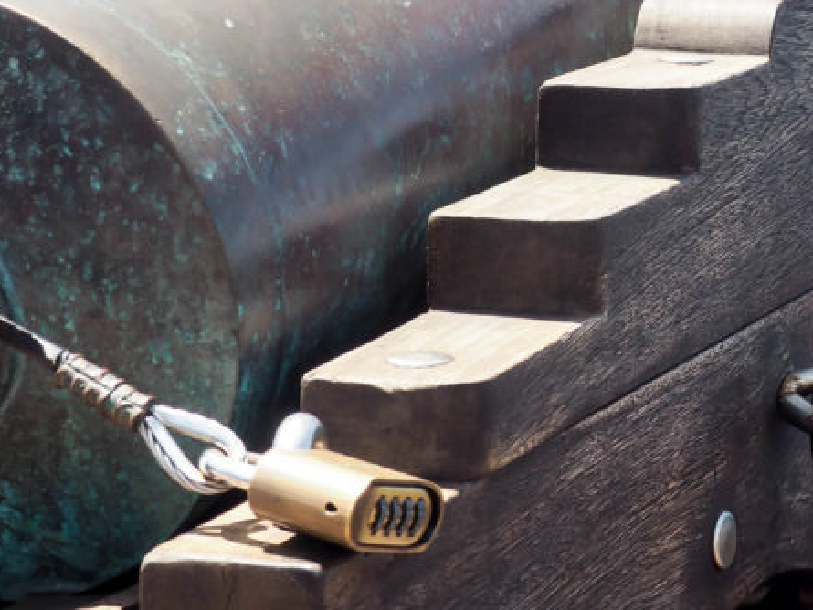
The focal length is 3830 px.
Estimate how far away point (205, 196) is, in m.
1.816
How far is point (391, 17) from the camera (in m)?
1.991
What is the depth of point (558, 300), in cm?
189.7
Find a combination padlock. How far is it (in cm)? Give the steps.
Position in the image: (333, 494)
Edges: (209, 452), (441, 525)
Apparent size = sqrt((441 - 209)^2 + (525 - 452)^2) = 243 px
True size ≈ 10.7 cm
Depth = focal length * true size / apparent size = 3830 * 10.7 / 243 = 168.6 cm
